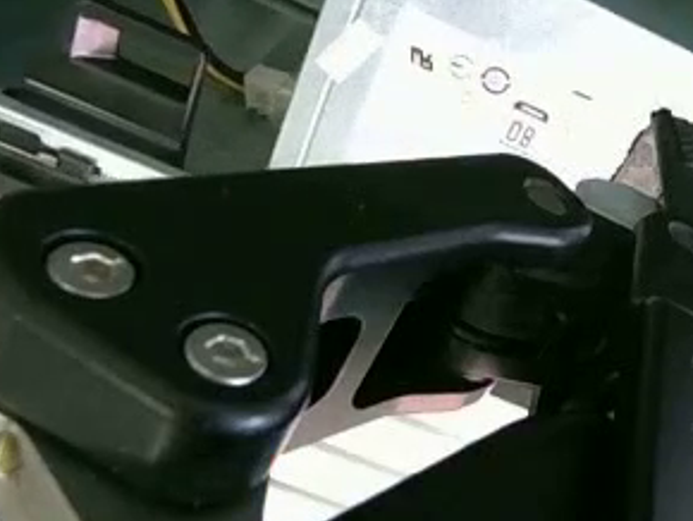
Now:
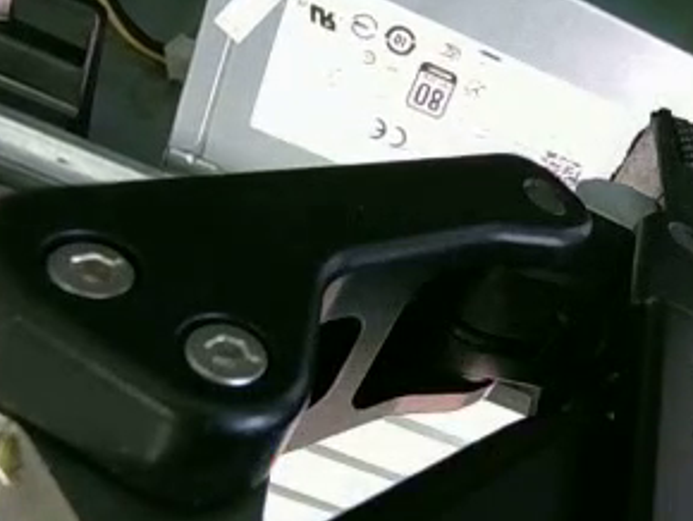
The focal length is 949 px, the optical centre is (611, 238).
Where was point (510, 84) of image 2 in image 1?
[599, 121]
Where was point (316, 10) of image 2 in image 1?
[416, 52]
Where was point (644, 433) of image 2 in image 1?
on the gripper
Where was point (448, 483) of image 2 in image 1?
on the gripper
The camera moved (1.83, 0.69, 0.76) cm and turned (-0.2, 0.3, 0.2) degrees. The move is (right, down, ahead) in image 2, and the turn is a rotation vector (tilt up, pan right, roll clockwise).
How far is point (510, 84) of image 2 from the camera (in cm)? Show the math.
In image 1: (599, 121)
Lens distortion: small
Corrected for the turn = (599, 121) rotated by (0.2, -0.3, -0.2) degrees = (594, 118)
Shift in x = 594 - 510 = 84 px
Pixels from centre = 594 - 611 = -17 px
Depth = (focal length · move right - pixels from centre · move ahead) / shift = (949 · 1.83 - (-17) · 0.76) / 84 = (1736.67 - (-12.92)) / 84 = 1749.59 / 84 = 20.8 cm
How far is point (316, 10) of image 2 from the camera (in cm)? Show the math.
In image 1: (416, 52)
Lens distortion: small
Corrected for the turn = (416, 52) rotated by (0.2, -0.3, -0.2) degrees = (410, 49)
Shift in x = 410 - 316 = 94 px
Pixels from centre = 410 - 611 = -201 px
Depth = (focal length · move right - pixels from centre · move ahead) / shift = (949 · 1.83 - (-201) · 0.76) / 94 = (1736.67 - (-152.76)) / 94 = 1889.43 / 94 = 20.1 cm
